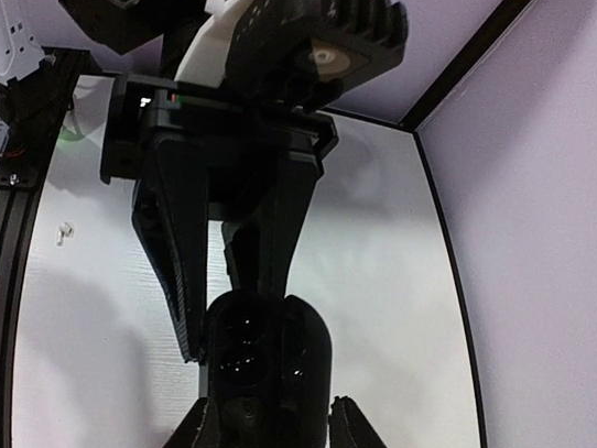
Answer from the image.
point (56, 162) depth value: 18.8 inches
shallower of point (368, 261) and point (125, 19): point (125, 19)
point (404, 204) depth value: 27.9 inches
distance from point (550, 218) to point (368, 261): 12.4 inches
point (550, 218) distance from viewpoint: 20.3 inches
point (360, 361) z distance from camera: 20.7 inches
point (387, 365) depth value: 21.2 inches
